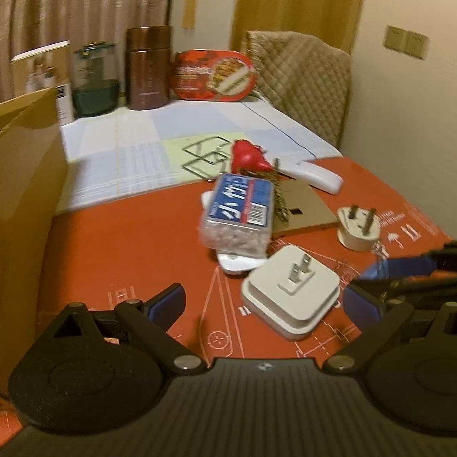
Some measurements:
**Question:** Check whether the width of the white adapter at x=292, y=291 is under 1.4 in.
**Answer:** No.

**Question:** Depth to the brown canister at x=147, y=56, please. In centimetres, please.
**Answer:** Close to 43.1 cm.

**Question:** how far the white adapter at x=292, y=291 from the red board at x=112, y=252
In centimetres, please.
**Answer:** Approximately 16.7 cm.

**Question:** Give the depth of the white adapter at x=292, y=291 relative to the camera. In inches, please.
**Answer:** I'd say 7.1 in.

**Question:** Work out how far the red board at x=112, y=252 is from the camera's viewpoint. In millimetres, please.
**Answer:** I'd estimate 216 mm.

